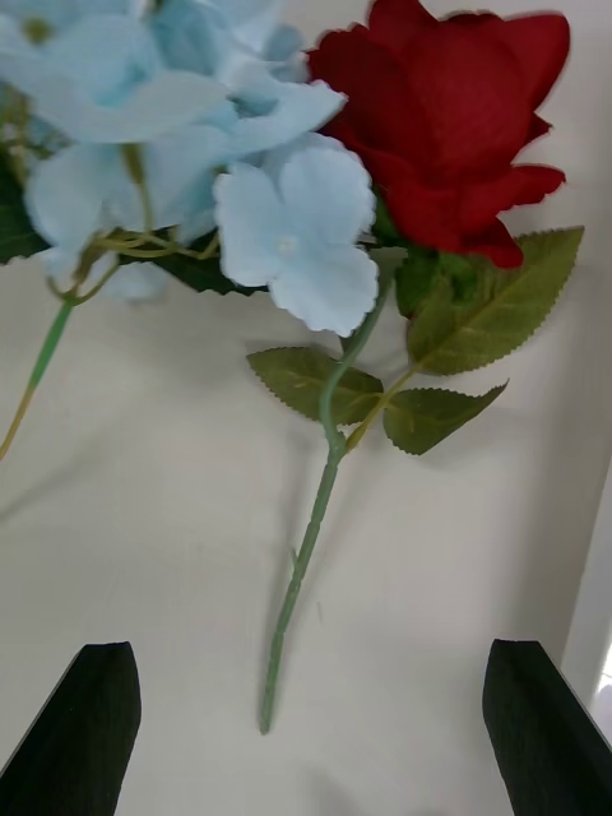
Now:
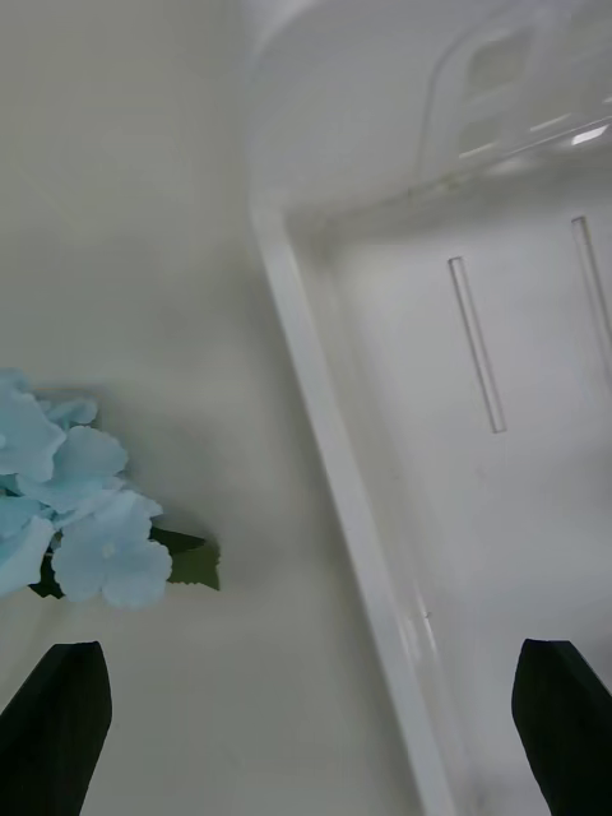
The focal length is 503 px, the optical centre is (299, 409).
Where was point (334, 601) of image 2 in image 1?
[532, 493]
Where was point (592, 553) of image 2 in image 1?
out of view
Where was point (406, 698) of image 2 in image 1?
out of view
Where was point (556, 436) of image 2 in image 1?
out of view
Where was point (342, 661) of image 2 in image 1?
[507, 558]
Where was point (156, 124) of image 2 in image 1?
out of view
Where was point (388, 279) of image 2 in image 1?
out of view
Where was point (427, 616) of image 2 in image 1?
out of view
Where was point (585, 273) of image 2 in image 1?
out of view
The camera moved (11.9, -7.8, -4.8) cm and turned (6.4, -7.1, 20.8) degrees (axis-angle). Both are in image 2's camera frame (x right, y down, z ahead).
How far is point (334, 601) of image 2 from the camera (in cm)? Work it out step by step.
In image 1: (532, 493)
Lens distortion: small
Without the rotation = (532, 493) rotated by (-6.4, 7.1, -20.8) degrees = (643, 450)
Shift in x = 643 - 334 = 309 px
Pixels from centre = 643 - 299 = 344 px
Depth = (focal length * move right - pixels from centre * move ahead) / shift = (503 * 11.9 - 344 * (-4.8)) / 309 = (5985.7 - (-1651.2)) / 309 = 7636.9 / 309 = 24.7 cm
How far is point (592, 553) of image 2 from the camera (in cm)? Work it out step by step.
In image 1: out of view, so can't triangulate
Estimated depth ≈ 20.8 cm
